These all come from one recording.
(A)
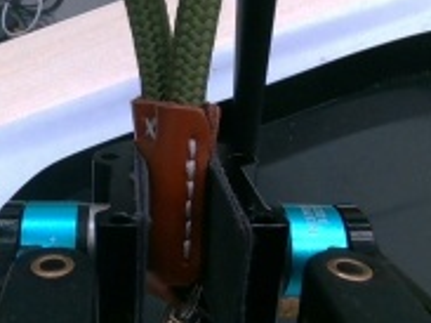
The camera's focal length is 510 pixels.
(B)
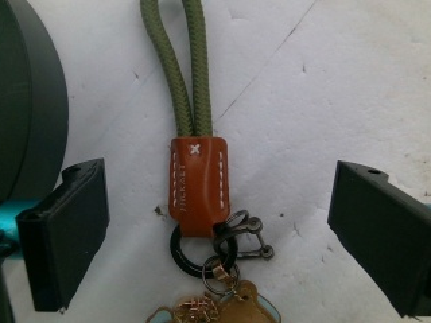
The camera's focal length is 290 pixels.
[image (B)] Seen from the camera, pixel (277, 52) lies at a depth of 12.6 cm.
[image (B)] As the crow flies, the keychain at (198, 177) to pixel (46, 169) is 5.9 cm.
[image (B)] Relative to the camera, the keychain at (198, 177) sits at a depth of 11.0 cm.
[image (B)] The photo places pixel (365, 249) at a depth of 8.4 cm.
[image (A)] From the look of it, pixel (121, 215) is 8.0 cm from the camera.
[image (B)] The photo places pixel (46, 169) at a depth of 10.7 cm.
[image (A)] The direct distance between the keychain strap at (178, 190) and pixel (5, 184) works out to 18.6 cm.
